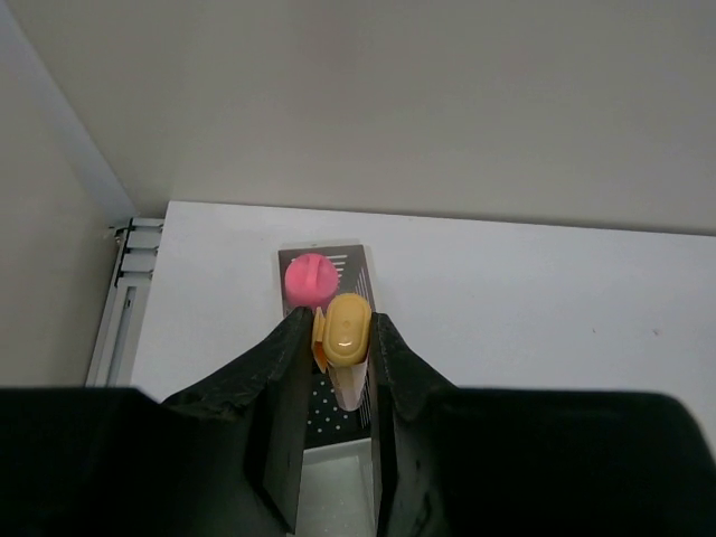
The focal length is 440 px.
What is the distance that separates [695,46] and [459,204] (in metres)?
0.254

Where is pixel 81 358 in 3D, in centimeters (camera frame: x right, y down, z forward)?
(-26.9, 8.4, 42.3)

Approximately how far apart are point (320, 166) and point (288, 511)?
39.5 cm

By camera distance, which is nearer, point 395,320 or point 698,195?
point 395,320

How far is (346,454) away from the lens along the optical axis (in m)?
0.385

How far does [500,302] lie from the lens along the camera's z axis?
50.2cm

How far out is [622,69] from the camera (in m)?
0.368

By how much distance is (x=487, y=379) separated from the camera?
1.493ft

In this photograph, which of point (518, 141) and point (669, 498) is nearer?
point (669, 498)

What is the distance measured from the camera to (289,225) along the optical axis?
1.671 ft

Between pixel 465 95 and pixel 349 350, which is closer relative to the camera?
pixel 349 350

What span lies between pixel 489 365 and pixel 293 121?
0.315 metres

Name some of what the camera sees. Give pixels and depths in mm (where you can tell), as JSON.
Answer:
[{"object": "pink marker", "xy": [311, 276], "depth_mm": 332}, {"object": "black mesh container", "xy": [336, 414]}, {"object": "yellow-orange highlighter", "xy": [347, 328], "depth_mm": 132}]

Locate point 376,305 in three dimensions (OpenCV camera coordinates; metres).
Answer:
(0.015, 0.028, 0.363)

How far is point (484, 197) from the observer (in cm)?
51.8

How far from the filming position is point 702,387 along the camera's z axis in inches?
19.19

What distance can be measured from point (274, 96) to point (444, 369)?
310mm

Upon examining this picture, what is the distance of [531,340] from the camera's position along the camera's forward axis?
1.590 ft
